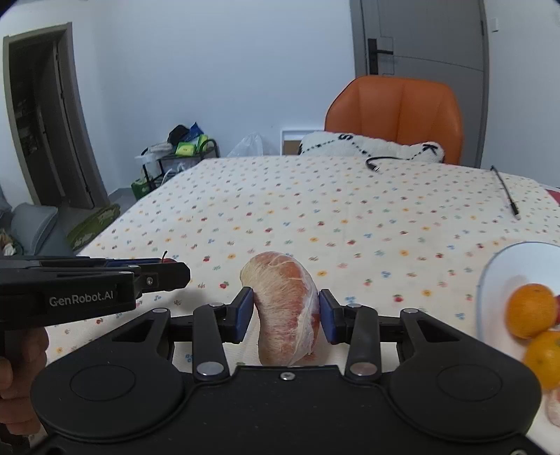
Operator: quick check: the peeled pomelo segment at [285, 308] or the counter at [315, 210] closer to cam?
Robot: The peeled pomelo segment.
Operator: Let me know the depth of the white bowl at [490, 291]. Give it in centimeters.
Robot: 13.3 cm.
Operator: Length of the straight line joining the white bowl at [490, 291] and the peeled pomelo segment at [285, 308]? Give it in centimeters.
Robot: 13.8 cm.
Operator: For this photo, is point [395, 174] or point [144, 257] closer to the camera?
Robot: Point [144, 257].
